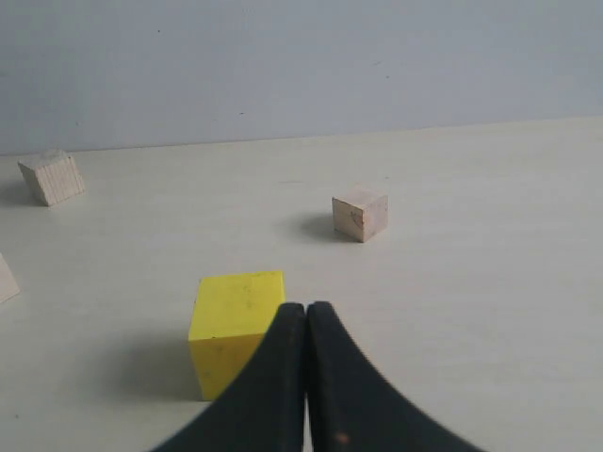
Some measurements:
Q1. Is the yellow cube at (234, 326)'s pixel column index in the image higher than the tiny wood cube at (361, 214)'s? Format: JSON
A1. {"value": "no"}

Q2. If a depth map placed the yellow cube at (234, 326) at the distance where the tiny wood cube at (361, 214) really is, would the mapped distance for the yellow cube at (234, 326) be too high or too low? Format: JSON
A2. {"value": "too high"}

Q3. If the yellow cube at (234, 326) were in the middle of the frame, which direction, right or left, would the camera turn to put the tiny wood cube at (361, 214) there instead? Format: JSON
A3. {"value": "right"}

Q4. Which of the yellow cube at (234, 326) or the tiny wood cube at (361, 214) would a wiper moving upward from the image's bottom border reach sooner? Format: JSON
A4. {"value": "the yellow cube"}

